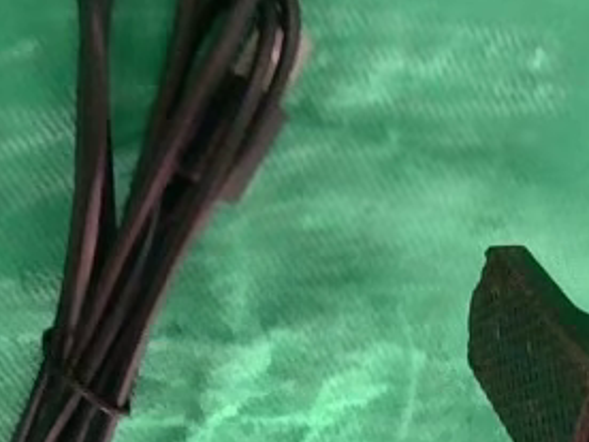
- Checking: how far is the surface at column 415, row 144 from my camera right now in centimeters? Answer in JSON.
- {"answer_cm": 16.8}
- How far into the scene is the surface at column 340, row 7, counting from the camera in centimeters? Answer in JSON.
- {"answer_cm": 15.8}
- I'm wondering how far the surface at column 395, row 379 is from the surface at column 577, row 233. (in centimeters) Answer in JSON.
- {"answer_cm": 4.2}
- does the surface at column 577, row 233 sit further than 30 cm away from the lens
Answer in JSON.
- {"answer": false}
